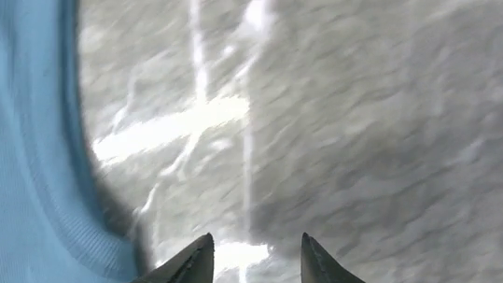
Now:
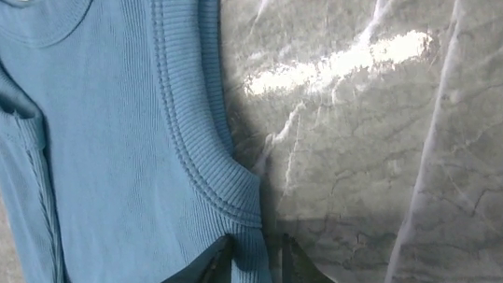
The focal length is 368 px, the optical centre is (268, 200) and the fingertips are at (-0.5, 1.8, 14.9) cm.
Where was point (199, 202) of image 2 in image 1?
[82, 274]
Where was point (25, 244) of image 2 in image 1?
out of view
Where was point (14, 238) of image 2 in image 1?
out of view
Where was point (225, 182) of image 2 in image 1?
[104, 252]
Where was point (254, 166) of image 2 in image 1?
[126, 234]
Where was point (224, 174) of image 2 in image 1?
[103, 245]
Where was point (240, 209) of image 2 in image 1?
[120, 271]
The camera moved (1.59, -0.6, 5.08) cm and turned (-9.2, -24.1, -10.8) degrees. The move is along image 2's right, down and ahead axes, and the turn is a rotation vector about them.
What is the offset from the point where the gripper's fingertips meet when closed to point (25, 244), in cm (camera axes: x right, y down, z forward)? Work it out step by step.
Same point in image 1: out of view, so can't triangulate
Depth by eye ≈ 28.3 cm
Right of the camera ≈ -19.0 cm
Down from the camera ≈ 3.4 cm
Offset = (right, down, depth) - fingertips = (-19.0, 3.4, 28.3) - (-0.5, 1.8, 14.9) = (-18.5, 1.6, 13.4) cm
Would closing now pinch that exact spot? no
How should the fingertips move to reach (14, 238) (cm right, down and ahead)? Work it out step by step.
Same point in image 1: out of view, so can't triangulate
Depth by eye ≈ 28.9 cm
Right of the camera ≈ -20.3 cm
Down from the camera ≈ 3.1 cm
Offset = (right, down, depth) - fingertips = (-20.3, 3.1, 28.9) - (-0.5, 1.8, 14.9) = (-19.8, 1.3, 14.0) cm
Would closing now pinch that exact spot? no
